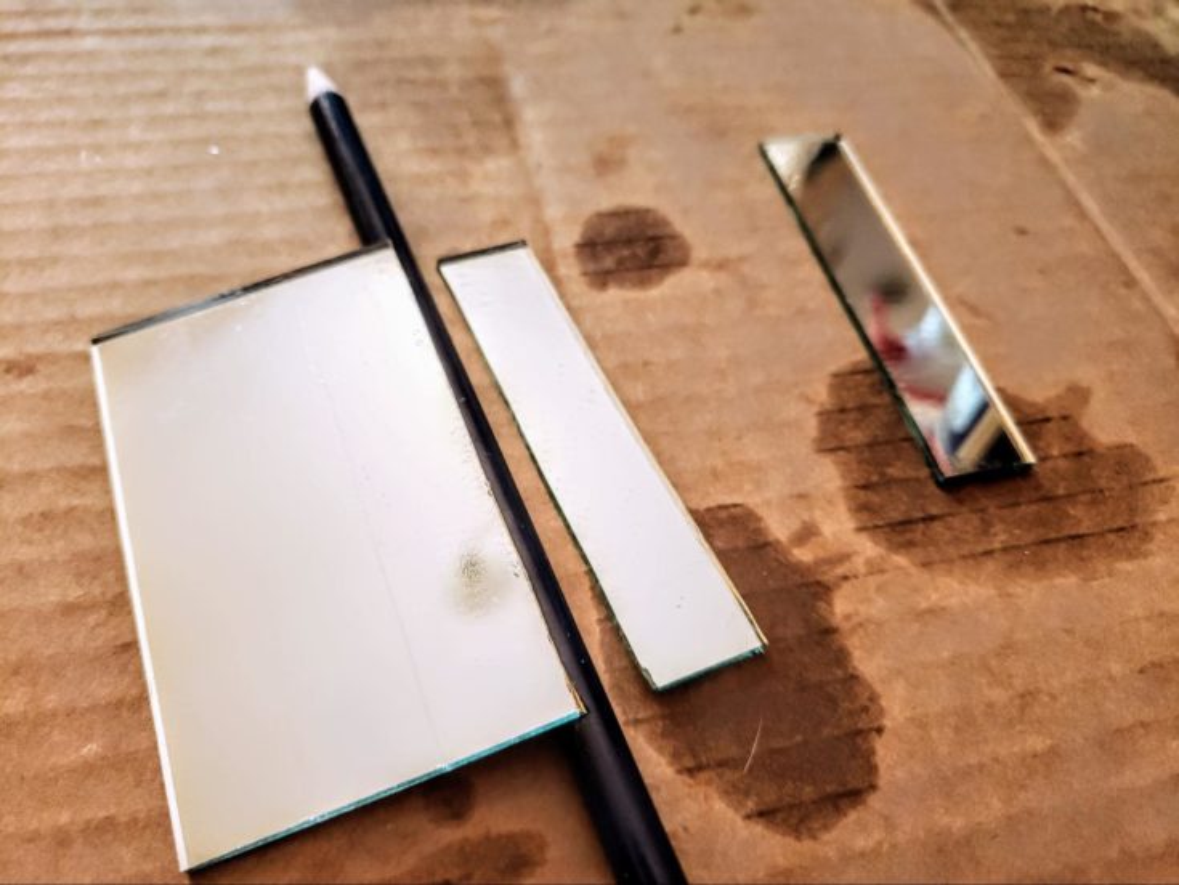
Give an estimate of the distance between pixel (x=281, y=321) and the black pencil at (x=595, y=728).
approximately 89 mm
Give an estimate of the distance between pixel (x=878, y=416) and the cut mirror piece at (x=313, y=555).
approximately 102 mm
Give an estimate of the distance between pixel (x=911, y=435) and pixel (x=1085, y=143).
approximately 89 mm
